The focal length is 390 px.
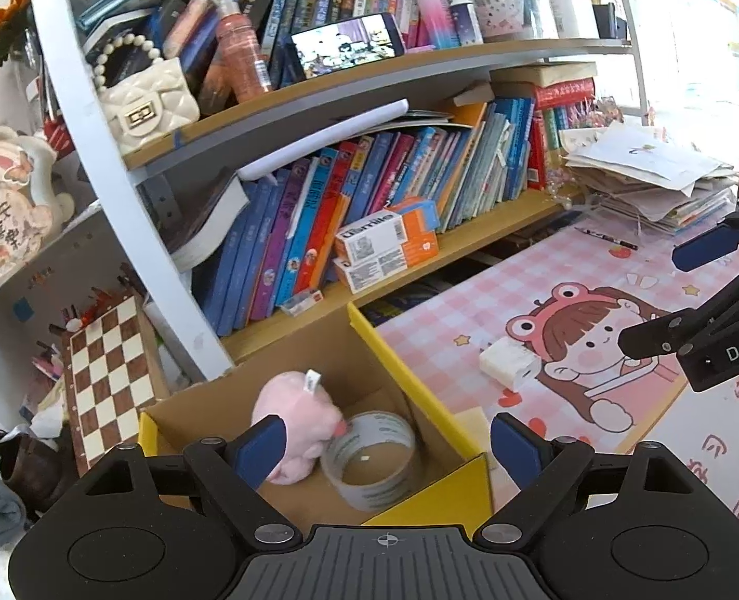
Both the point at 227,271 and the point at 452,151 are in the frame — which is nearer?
the point at 227,271

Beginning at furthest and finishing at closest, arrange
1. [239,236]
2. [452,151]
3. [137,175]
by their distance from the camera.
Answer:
[452,151] > [239,236] > [137,175]

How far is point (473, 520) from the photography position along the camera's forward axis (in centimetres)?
22.0

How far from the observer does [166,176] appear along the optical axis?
1.948 ft

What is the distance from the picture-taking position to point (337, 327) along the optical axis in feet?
1.215

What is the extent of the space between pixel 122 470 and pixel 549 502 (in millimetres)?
99

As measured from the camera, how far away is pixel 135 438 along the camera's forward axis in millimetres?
352

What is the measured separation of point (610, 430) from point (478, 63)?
59.9cm

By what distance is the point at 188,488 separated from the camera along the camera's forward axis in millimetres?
82

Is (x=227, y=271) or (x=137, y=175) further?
(x=227, y=271)

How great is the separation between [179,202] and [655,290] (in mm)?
761

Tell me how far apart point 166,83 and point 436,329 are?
438 mm

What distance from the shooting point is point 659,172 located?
419 mm

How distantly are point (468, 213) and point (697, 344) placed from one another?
1.812 ft

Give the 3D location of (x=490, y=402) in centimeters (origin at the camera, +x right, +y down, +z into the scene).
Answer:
(12.0, 10.1, 36.1)

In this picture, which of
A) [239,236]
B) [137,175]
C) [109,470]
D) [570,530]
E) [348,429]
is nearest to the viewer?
[570,530]

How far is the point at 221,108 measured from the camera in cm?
41.7

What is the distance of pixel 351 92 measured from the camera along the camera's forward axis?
20.53 inches

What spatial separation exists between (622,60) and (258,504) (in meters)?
0.944

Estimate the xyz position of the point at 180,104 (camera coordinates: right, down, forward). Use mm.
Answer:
(-208, -216, 348)

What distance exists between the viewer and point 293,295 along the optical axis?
557 millimetres

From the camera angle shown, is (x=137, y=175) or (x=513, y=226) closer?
(x=137, y=175)

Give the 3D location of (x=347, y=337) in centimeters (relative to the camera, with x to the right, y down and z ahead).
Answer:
(-2.2, 3.6, 37.8)
